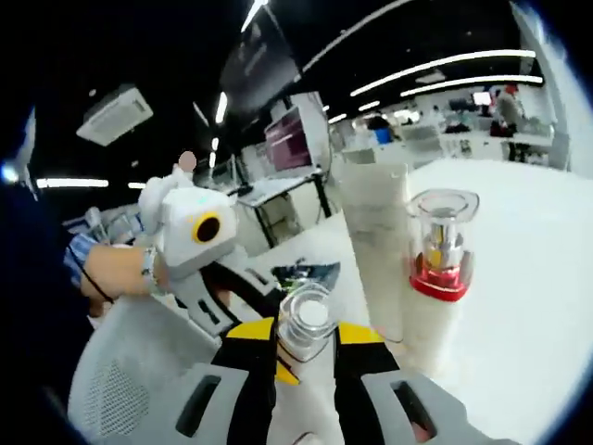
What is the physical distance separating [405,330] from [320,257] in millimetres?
284

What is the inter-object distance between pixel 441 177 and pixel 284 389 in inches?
30.56

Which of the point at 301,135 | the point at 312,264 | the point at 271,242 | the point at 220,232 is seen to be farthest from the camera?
the point at 271,242

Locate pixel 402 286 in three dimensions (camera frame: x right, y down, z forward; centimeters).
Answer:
(6.4, 3.7, 11.7)

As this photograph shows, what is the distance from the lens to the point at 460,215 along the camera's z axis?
0.071 m

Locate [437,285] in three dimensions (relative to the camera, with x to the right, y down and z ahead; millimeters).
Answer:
(70, 29, 86)

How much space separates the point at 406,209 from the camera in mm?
98

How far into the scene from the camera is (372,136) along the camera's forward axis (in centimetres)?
278.1

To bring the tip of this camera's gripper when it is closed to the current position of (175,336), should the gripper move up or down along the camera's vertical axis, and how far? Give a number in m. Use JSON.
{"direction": "down", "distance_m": 0.094}

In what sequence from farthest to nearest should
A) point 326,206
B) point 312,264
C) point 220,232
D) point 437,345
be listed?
1. point 326,206
2. point 312,264
3. point 220,232
4. point 437,345

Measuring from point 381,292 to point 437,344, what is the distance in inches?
2.44

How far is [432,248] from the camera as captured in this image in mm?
90

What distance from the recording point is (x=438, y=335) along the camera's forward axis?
9.3 cm

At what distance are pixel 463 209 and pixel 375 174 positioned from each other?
0.053 m

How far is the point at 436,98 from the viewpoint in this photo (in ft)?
11.118

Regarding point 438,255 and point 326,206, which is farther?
point 326,206

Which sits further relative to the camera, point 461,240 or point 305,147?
point 305,147

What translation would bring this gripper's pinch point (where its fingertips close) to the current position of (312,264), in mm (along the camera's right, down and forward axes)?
(-1, 12, 263)

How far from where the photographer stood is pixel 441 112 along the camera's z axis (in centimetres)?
353.6

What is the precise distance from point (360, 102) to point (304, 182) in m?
4.865

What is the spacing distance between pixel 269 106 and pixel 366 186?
70.4 centimetres

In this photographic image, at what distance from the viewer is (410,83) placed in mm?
3558

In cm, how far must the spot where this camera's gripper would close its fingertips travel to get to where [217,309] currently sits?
8.5

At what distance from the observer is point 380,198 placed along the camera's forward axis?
0.108 meters

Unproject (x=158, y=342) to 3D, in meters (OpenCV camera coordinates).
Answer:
(-0.194, 0.146, 0.170)

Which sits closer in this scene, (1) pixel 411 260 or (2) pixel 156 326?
(1) pixel 411 260

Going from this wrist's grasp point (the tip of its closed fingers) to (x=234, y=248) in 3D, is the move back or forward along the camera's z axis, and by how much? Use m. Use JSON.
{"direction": "forward", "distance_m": 0.063}
